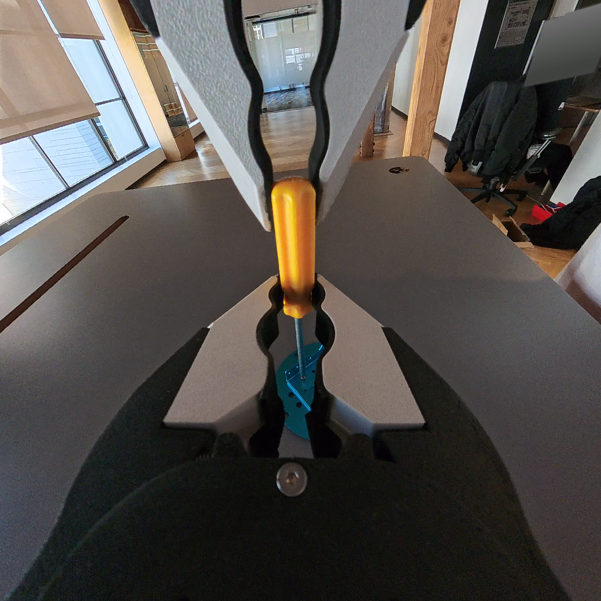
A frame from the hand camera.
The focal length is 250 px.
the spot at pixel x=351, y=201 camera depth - 42 centimeters
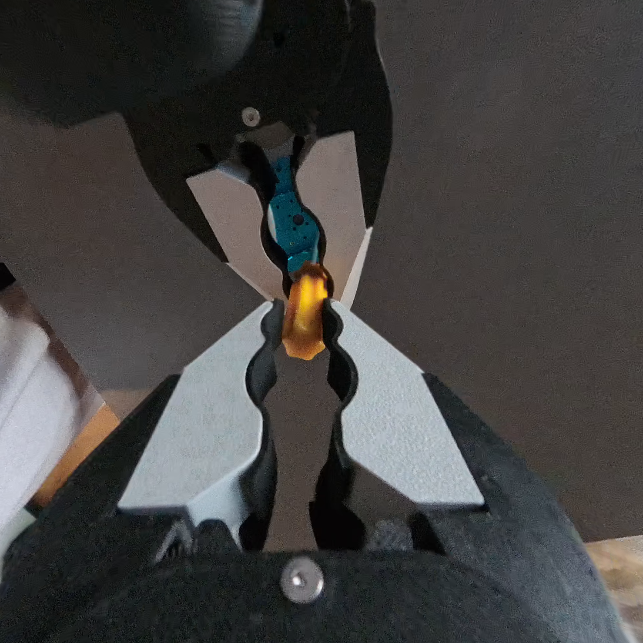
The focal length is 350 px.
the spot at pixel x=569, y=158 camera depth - 25 centimeters
